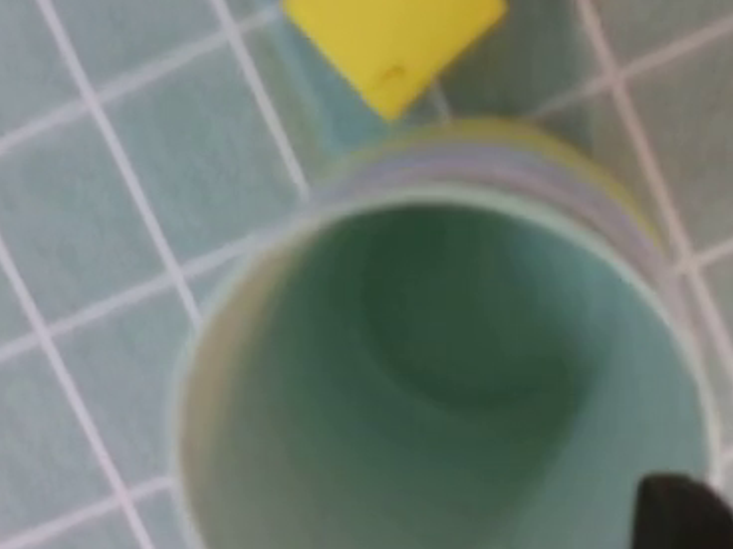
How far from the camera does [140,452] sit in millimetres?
335

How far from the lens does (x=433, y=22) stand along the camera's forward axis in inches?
10.12

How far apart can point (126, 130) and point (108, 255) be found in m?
0.035

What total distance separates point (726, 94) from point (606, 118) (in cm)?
3.0

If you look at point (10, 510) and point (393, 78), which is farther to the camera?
point (10, 510)

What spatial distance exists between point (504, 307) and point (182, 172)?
0.093 m

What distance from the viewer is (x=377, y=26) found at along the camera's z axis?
25.9 cm

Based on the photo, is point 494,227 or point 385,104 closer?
point 385,104

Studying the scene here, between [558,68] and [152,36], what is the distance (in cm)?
10.6

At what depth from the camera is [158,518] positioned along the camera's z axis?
0.336 m

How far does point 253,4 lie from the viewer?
1.012 ft

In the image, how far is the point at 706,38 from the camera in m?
0.300

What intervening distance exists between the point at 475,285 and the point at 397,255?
21 millimetres

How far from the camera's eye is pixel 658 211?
12.12 inches

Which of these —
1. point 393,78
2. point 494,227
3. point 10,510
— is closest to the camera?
point 393,78

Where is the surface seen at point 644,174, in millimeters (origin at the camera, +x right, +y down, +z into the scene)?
(70, -26, 306)

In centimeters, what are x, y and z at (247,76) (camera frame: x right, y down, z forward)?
(-3.1, -5.2, 31.3)

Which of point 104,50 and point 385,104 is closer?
point 385,104

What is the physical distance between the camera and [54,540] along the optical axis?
0.339m

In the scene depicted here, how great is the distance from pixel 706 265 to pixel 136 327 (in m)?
0.152

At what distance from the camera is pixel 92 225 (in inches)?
12.79

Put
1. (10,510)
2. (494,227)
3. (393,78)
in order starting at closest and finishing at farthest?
(393,78) → (494,227) → (10,510)

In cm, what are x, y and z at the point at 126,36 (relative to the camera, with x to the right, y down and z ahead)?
(-6.3, -6.3, 31.3)
